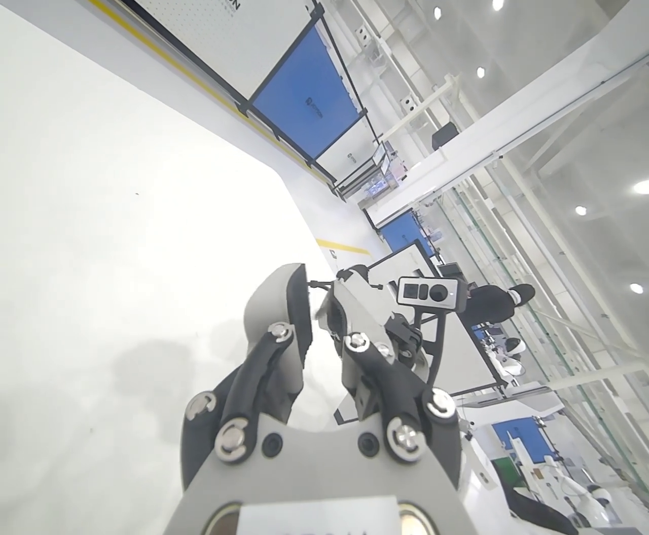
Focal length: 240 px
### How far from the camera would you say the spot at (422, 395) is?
Looks like 0.07 metres.

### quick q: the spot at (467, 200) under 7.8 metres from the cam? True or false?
True.

